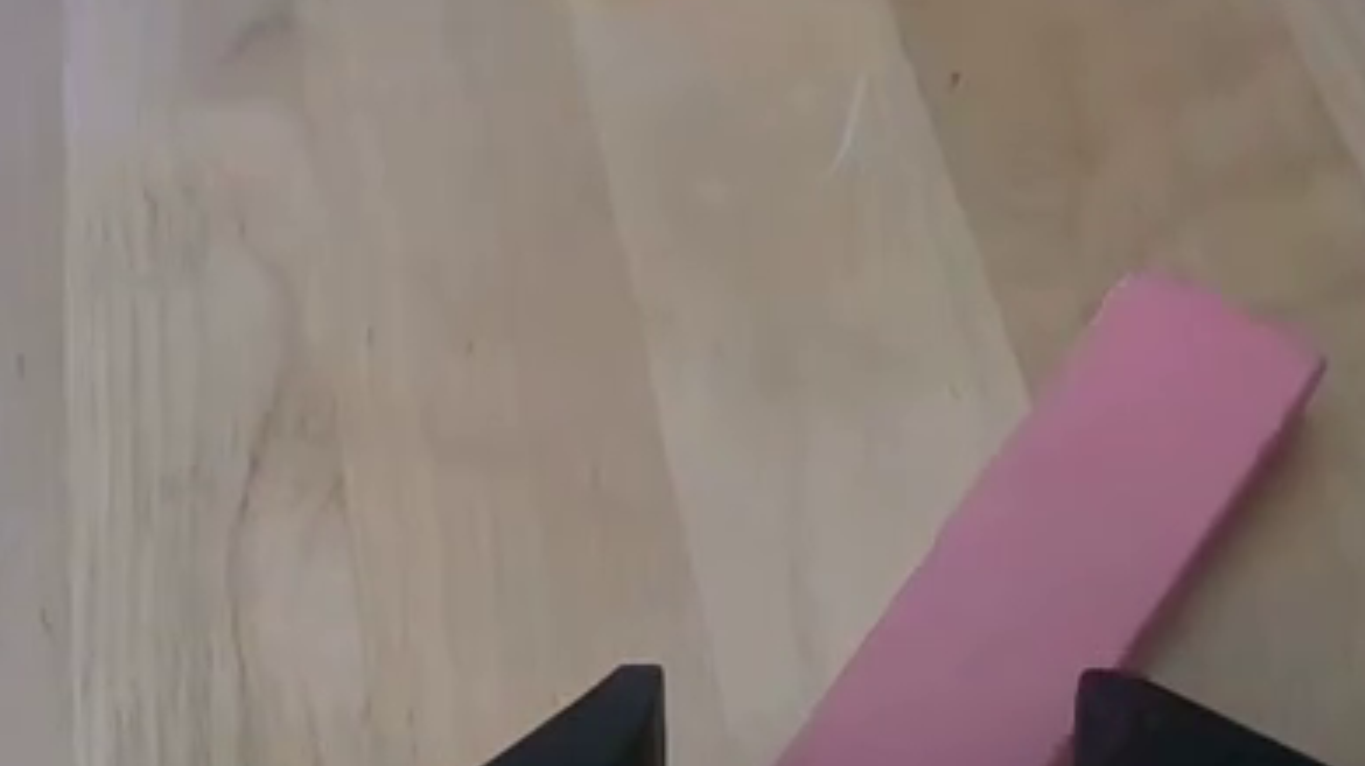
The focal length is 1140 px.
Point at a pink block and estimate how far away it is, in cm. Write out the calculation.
Pixel: (1048, 589)
Edges: (947, 524), (1130, 653)
Size in the image = √((1130 − 947)² + (653 − 524)²) = 224 px
Actual size ≈ 2.4 cm
Distance from the camera = focal length × actual size ÷ size in the image = 1140 × 2.4 ÷ 224 = 12.2 cm
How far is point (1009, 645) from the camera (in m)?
0.119
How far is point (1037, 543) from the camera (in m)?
0.122
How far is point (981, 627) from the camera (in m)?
0.121
